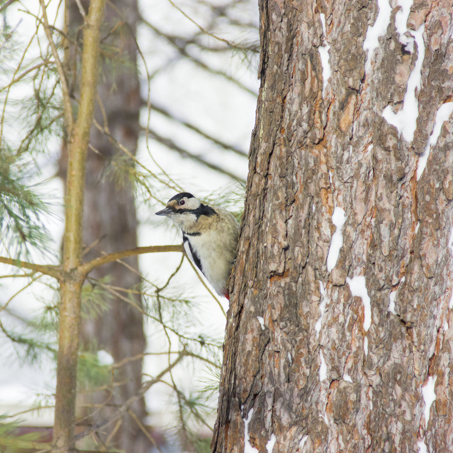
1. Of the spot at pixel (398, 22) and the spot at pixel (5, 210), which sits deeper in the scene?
The spot at pixel (5, 210).
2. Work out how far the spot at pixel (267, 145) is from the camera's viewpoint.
830 millimeters.
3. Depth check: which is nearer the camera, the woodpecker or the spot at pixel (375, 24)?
The spot at pixel (375, 24).
